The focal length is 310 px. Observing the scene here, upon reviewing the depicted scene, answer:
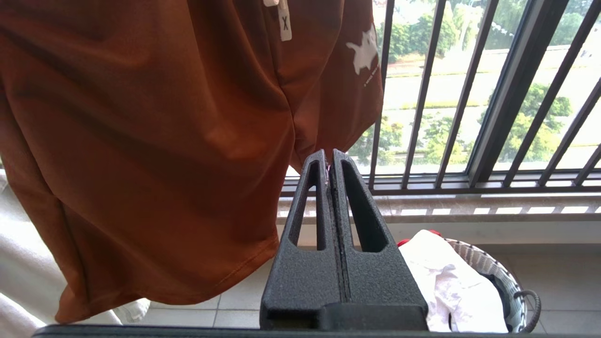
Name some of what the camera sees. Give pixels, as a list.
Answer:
- white cloth [445, 276]
- laundry basket [498, 276]

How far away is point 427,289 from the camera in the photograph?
2.691 feet
